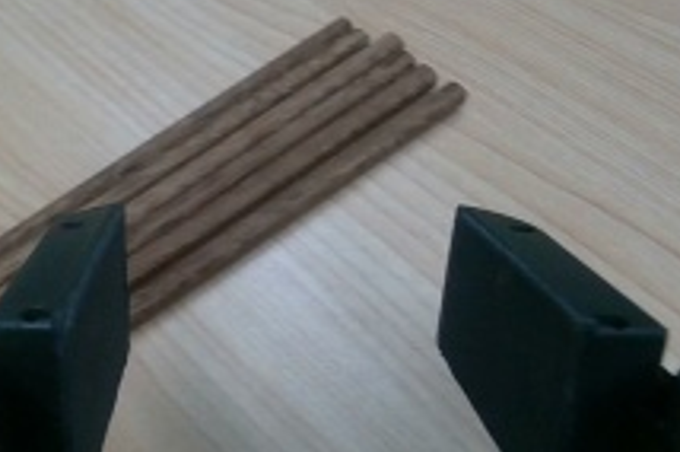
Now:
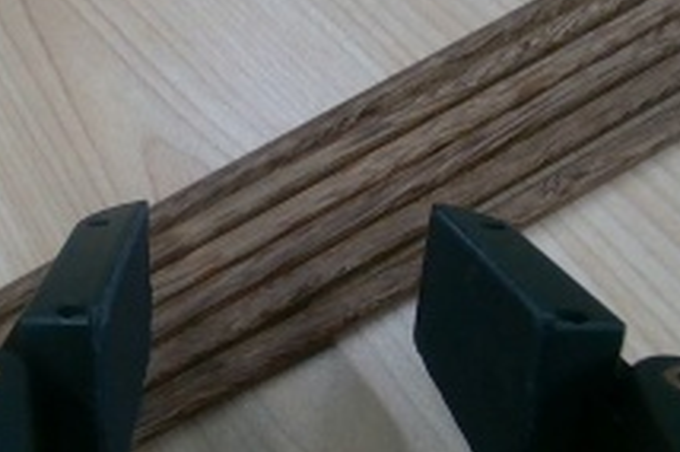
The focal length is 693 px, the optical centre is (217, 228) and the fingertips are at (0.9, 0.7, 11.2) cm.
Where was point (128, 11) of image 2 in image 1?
out of view
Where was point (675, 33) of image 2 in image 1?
[377, 75]
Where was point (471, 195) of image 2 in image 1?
[210, 224]
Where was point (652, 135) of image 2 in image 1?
[355, 157]
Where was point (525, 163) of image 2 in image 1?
[255, 193]
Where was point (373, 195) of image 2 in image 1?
[133, 233]
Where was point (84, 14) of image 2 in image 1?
out of view
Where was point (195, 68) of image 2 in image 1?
out of view
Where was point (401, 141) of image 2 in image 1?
[156, 188]
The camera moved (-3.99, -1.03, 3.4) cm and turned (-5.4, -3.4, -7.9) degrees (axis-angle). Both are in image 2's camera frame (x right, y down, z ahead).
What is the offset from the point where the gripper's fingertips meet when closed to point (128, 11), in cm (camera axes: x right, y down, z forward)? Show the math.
Match in image 1: out of view, so can't triangulate
Estimated depth ≈ 16.2 cm
Right of the camera = (x − centre x) × depth ÷ focal length = (128 − 217) × 16.2 ÷ 693 = -2.1 cm
Down from the camera = (y − centre y) × depth ÷ focal length = (11 − 228) × 16.2 ÷ 693 = -5.1 cm
From the fingertips = (right, down, depth) − fingertips = (-2.1, -5.1, 16.2) − (0.9, 0.7, 11.2) = (-3.0, -5.8, 5.0) cm
Between the fingers? no
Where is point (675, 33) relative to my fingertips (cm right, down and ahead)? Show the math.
Match in image 1: (377, 75)
Lens distortion: small
Without the rotation = (377, 75) rotated by (5.4, 3.4, 7.9) degrees = (450, 29)
Disparity in x = 450 − 675 = -225 px
Pixels from centre = 450 − 217 = 233 px
Depth = (focal length × move right − pixels from centre × move ahead) ÷ disparity = (693 × (-3.99) − 233 × 3.4) ÷ (-225) = (-2765.07 − 792.2) ÷ (-225) = -3557.27 ÷ (-225) = 15.8 cm
Right of the camera = (x − centre x) × depth ÷ focal length = (675 − 217) × 15.8 ÷ 693 = 10.4 cm
Down from the camera = (y − centre y) × depth ÷ focal length = (33 − 228) × 15.8 ÷ 693 = -4.4 cm
From the fingertips = (right, down, depth) − fingertips = (10.4, -4.4, 15.8) − (0.9, 0.7, 11.2) = (9.5, -5.1, 4.6) cm
Between the fingers? no
